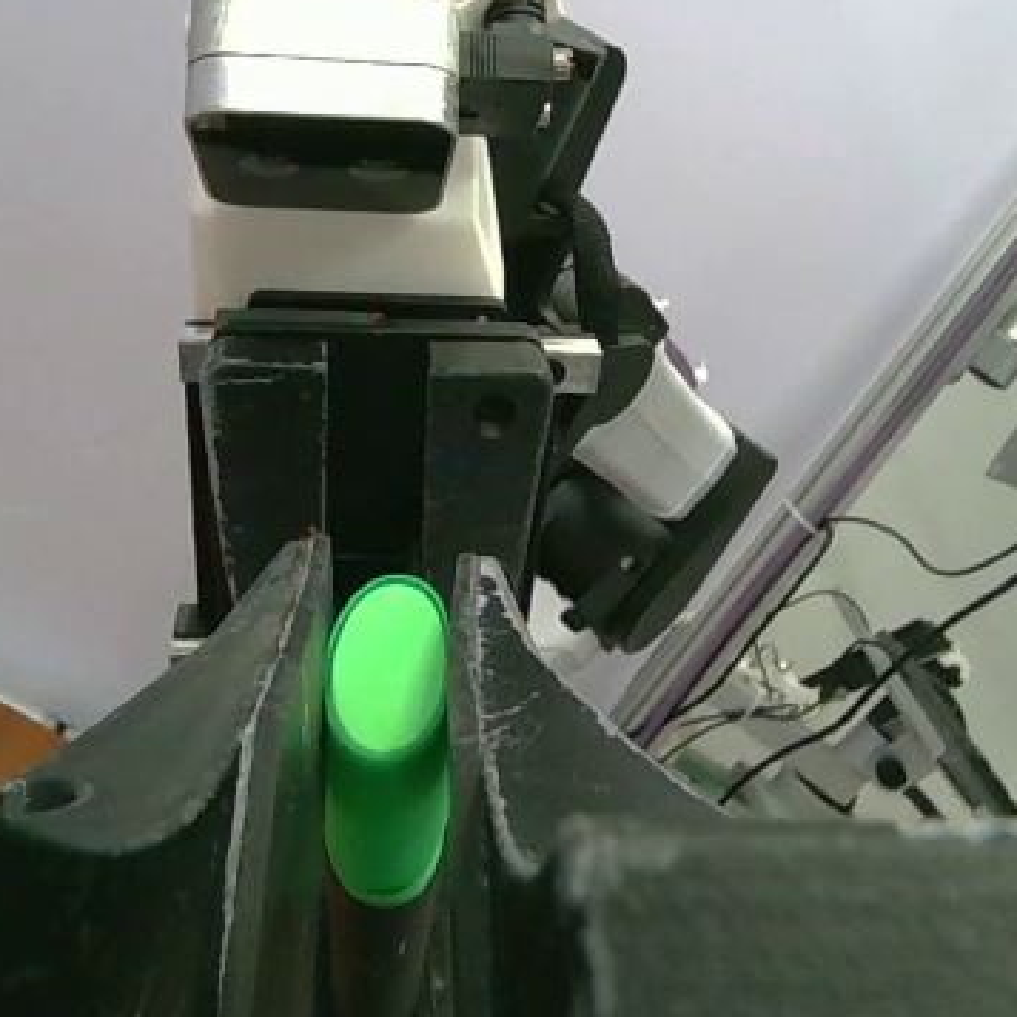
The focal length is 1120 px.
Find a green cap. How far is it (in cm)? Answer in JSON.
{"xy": [388, 648], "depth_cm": 12.8}
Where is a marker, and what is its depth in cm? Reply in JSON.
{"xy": [388, 799], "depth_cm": 12.2}
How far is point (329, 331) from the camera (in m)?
0.195
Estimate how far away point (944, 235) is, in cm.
78.0
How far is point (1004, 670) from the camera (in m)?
2.517
